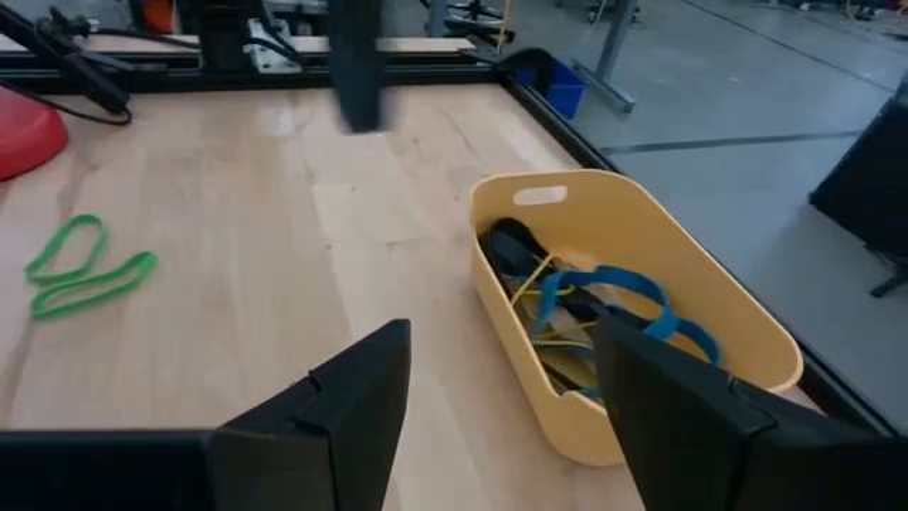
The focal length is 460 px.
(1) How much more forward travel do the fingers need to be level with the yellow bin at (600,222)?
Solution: about 272 millimetres
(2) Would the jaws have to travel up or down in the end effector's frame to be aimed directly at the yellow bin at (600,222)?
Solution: down
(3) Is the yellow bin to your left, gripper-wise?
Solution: no
